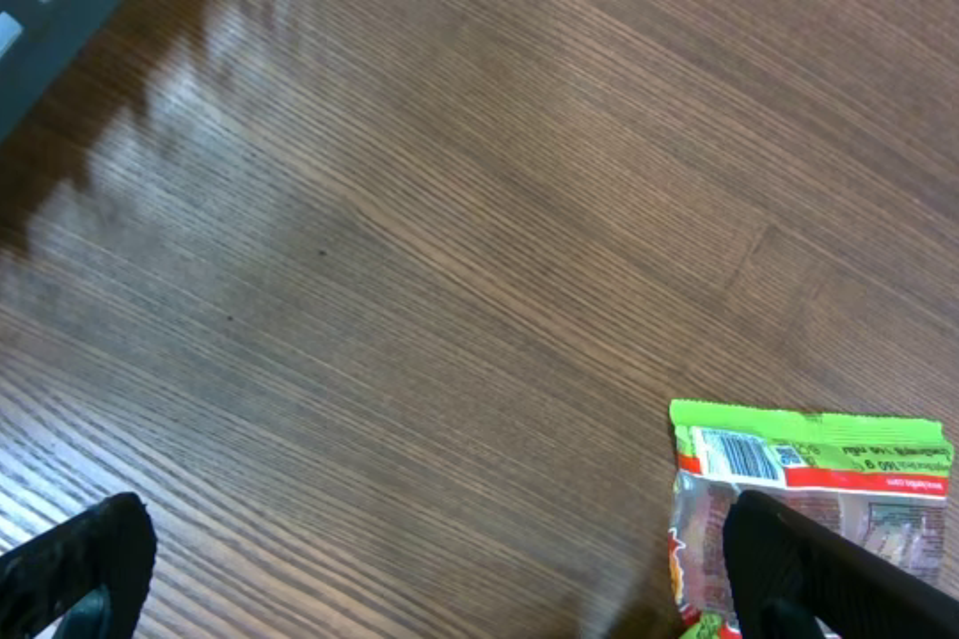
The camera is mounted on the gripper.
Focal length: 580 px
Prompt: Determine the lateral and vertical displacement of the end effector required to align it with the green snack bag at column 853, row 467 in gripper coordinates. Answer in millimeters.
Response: 190 mm right, then 105 mm down.

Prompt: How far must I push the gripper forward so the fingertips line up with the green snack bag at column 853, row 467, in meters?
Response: 0.137 m.

